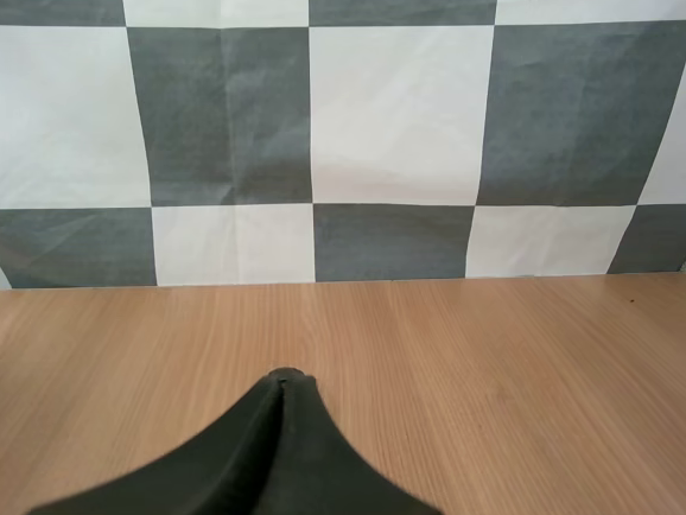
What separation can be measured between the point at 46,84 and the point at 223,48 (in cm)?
15.7

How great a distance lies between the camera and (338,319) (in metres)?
0.403

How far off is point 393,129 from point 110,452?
1.086 ft

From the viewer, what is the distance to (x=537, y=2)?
37.9 cm

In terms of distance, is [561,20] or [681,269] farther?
[681,269]

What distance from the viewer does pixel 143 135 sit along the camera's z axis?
1.362ft

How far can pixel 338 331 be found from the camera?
1.277 ft

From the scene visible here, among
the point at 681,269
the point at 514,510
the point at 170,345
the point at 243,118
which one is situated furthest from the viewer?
the point at 681,269

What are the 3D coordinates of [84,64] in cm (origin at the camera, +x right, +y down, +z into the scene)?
(-22.0, -16.5, 39.2)

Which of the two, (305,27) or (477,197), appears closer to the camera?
(305,27)

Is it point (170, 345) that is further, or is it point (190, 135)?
point (190, 135)

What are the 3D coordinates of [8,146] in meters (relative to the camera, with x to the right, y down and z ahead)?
(-0.297, -0.099, 0.406)

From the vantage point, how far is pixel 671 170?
1.420 feet

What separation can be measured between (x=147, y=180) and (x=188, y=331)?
0.150 metres

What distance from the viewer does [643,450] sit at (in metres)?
0.288

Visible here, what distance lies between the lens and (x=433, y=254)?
46.1cm

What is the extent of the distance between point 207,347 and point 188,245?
12.4 centimetres

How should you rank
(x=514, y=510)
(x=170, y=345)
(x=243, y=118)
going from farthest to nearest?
1. (x=243, y=118)
2. (x=170, y=345)
3. (x=514, y=510)

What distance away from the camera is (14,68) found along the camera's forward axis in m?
0.390

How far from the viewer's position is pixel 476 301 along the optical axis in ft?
1.422

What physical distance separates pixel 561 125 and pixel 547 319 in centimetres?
17.3

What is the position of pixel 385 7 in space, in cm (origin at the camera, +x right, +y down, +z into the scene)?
(3.5, -20.6, 38.3)

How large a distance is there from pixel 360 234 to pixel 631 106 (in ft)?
0.868
